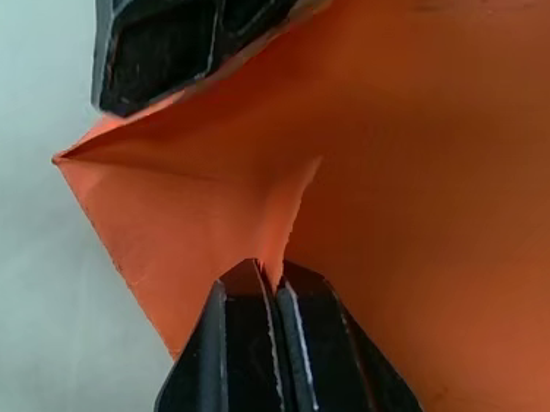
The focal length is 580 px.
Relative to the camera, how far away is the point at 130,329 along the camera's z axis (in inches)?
3.99

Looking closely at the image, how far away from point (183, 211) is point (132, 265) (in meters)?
0.01

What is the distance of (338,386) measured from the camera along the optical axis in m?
0.07

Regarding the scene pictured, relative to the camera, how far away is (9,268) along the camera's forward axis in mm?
111

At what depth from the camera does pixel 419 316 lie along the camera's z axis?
90 millimetres

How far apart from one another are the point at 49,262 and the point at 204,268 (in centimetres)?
3.4

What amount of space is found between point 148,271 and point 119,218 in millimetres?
12

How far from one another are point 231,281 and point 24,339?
0.05 m

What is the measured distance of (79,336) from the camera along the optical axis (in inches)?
4.06

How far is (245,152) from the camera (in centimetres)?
10.4

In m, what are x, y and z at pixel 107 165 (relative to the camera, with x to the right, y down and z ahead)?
(-0.032, -0.008, 0.109)

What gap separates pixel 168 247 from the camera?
10.2 cm

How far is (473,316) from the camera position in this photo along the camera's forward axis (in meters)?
0.09

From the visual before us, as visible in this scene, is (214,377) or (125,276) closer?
(214,377)

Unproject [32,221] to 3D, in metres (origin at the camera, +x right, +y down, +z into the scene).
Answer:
(-0.049, 0.003, 0.113)

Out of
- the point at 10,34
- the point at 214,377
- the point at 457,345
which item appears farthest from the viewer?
the point at 10,34

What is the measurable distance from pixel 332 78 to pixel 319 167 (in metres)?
0.02

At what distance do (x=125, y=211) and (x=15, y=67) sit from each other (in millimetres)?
49

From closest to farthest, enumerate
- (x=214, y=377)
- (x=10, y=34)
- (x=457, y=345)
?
(x=214, y=377) < (x=457, y=345) < (x=10, y=34)

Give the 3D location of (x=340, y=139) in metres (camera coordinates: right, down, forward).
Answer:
(0.011, -0.011, 0.101)

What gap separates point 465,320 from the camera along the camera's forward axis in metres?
0.09

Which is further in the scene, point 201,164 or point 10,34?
point 10,34
